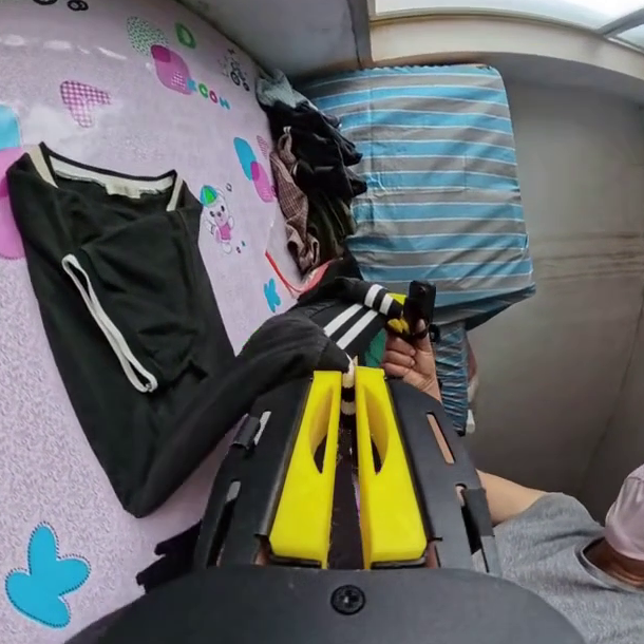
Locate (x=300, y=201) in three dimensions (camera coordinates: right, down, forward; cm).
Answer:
(-8.0, -43.7, 103.7)

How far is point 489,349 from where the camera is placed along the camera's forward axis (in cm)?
232.6

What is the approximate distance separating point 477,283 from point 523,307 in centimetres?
107.5

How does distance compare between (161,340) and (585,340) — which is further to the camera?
(585,340)

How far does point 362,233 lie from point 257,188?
27.72 inches

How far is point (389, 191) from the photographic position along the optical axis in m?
1.380

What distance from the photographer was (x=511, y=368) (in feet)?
7.680

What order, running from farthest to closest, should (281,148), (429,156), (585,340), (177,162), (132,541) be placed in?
(585,340) → (429,156) → (281,148) → (177,162) → (132,541)

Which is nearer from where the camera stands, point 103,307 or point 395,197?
point 103,307

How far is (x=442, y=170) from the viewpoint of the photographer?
1.315 m

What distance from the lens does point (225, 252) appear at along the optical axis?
0.652 m

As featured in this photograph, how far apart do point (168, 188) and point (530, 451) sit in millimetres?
3697

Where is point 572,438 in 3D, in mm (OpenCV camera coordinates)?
(2835, 1187, 2400)

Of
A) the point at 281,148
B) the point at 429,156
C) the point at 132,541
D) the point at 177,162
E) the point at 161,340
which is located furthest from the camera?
the point at 429,156

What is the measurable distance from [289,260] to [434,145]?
0.964 meters

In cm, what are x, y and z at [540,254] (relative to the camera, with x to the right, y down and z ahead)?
(175.2, -62.2, 201.6)

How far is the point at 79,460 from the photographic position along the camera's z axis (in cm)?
25.2

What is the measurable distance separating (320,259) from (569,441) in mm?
3429

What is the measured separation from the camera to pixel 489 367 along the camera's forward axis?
7.787 ft

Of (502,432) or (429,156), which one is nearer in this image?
(429,156)

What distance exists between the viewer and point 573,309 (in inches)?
81.23

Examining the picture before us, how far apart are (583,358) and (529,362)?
62.8cm

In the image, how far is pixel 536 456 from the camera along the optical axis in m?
2.564
